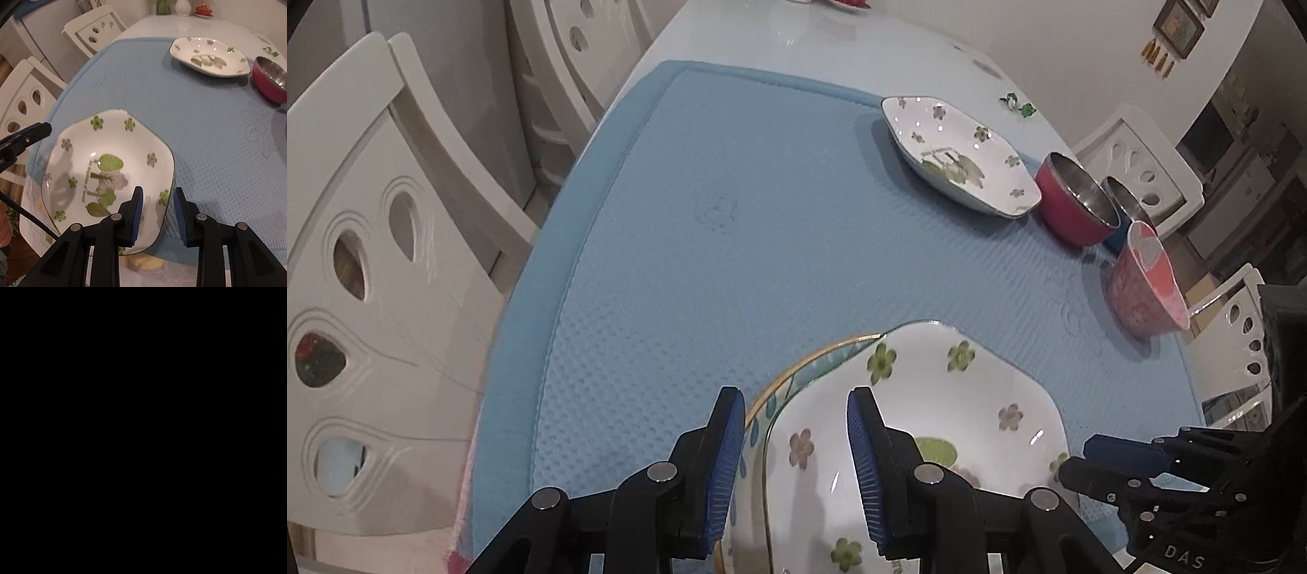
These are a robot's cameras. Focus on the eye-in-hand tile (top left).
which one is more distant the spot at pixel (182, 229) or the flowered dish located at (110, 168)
The flowered dish located at (110, 168) is deeper.
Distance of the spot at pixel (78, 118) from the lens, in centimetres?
About 25cm.
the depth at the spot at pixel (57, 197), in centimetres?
16cm.
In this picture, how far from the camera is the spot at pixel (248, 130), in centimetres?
18cm, roughly.
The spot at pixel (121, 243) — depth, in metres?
Somewhere near 0.06m.
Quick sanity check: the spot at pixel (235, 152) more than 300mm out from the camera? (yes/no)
no
